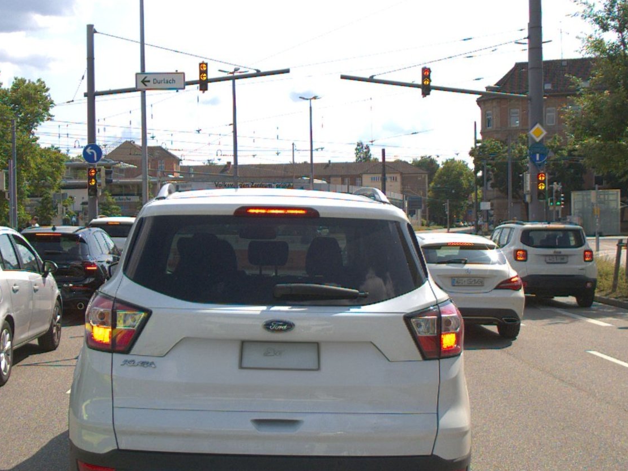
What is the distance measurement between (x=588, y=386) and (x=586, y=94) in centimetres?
1380

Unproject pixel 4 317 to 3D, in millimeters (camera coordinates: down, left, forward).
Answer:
(711, 2806, 8115)

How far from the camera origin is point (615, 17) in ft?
68.1

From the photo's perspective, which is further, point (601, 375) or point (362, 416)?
point (601, 375)

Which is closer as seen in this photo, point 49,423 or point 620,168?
point 49,423

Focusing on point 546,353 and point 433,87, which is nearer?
point 546,353

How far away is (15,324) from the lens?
8709 mm

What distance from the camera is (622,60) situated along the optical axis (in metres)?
21.0

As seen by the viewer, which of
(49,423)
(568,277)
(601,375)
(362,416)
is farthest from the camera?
(568,277)

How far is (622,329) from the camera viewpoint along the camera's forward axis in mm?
14449

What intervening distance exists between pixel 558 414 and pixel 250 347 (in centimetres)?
495

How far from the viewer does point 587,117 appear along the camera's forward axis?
70.0ft

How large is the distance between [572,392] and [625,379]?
1.09 meters

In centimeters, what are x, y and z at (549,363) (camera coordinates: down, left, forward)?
(141, -271, 1087)

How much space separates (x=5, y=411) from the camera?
7.34m

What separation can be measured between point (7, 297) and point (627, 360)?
23.5 feet

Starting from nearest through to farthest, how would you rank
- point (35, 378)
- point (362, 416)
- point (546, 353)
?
1. point (362, 416)
2. point (35, 378)
3. point (546, 353)

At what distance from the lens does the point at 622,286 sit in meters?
20.5

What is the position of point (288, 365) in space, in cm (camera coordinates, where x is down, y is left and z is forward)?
(50, 10, 370)

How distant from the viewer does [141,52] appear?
34.5 m

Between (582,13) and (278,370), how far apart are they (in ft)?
61.8

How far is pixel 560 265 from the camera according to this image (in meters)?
18.5

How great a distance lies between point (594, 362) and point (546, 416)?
3528 millimetres
